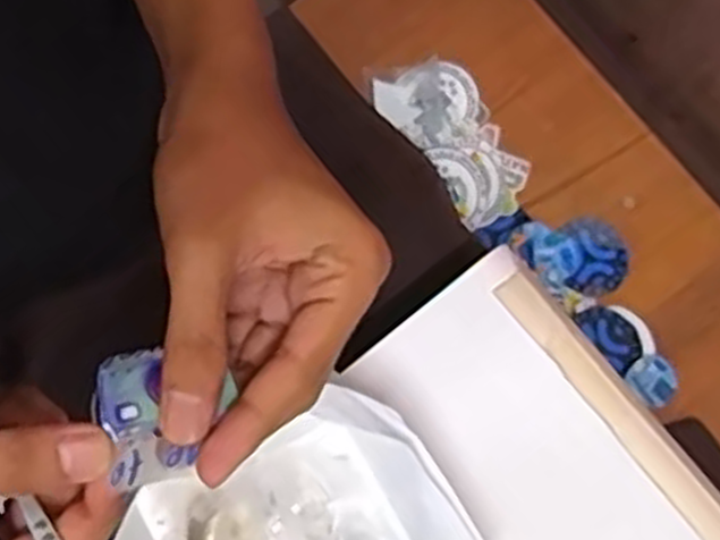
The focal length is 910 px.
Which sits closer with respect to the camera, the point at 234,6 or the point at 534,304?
the point at 234,6

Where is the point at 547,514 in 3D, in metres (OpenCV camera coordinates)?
(0.096, 0.128, 0.538)

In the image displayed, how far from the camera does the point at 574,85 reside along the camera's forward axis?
0.733m

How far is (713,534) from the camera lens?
0.554 metres

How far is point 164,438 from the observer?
30.5 centimetres

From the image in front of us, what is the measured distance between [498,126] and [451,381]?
0.845 ft

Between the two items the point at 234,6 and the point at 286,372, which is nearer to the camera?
the point at 286,372

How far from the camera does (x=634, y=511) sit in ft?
1.792

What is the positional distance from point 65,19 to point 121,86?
43 mm

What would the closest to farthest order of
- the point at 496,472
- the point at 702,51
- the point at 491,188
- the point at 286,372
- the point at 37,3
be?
the point at 286,372 < the point at 37,3 < the point at 496,472 < the point at 491,188 < the point at 702,51

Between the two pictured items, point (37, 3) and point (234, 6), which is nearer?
point (234, 6)

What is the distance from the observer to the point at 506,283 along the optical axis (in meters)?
0.552

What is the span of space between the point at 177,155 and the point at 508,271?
28.5 cm

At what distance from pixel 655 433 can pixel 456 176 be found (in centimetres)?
23.1

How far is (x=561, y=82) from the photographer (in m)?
0.732

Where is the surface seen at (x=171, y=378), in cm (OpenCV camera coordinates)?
(-6.3, 3.6, 30.2)

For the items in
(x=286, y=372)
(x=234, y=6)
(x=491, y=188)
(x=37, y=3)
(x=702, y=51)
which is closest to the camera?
(x=286, y=372)

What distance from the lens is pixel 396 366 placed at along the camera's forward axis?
0.538 m

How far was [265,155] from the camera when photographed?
1.035 feet

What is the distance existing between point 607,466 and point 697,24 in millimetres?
1329

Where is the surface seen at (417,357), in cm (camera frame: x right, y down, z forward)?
(3.0, 4.8, 54.0)

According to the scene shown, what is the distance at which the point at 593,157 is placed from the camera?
0.736m

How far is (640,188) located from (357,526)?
1.229ft
